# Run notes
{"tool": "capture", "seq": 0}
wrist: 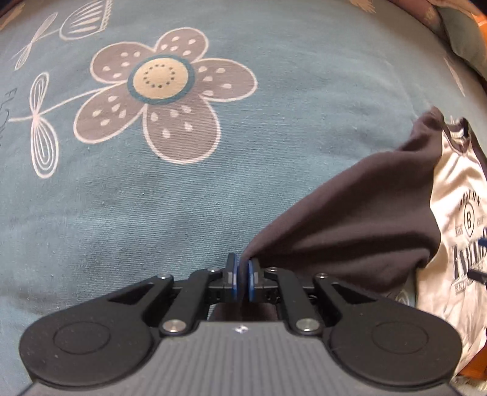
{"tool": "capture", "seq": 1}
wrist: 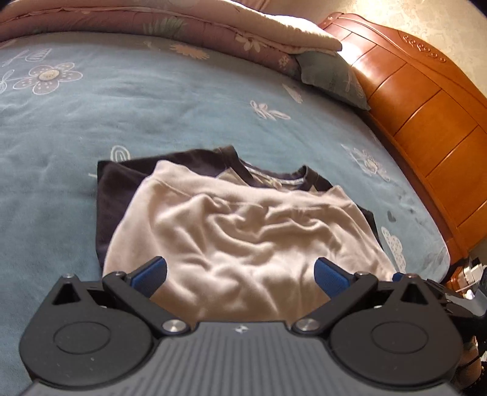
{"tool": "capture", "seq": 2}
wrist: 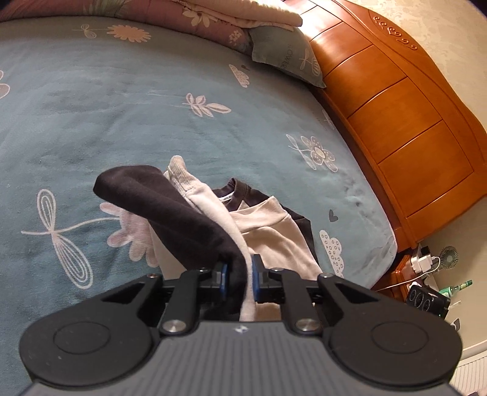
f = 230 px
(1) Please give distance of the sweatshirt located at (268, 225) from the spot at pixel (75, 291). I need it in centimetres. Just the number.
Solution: 29.9
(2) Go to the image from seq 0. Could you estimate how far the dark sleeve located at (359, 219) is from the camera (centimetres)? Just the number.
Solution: 16.8
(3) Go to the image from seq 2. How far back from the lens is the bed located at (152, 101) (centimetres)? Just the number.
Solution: 40.2
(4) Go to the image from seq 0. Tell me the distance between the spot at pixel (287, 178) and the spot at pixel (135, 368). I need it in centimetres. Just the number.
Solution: 15.9
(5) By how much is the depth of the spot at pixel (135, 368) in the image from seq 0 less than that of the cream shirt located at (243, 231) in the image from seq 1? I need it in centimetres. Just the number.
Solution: 21.5
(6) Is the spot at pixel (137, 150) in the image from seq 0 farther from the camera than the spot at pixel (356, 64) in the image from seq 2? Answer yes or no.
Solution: No
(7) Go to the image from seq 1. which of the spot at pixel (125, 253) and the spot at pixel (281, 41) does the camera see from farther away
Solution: spot at pixel (281, 41)
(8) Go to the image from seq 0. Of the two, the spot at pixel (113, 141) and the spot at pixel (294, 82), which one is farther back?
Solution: spot at pixel (294, 82)
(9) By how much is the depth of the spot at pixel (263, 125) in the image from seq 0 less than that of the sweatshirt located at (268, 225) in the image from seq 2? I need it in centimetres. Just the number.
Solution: 19.6
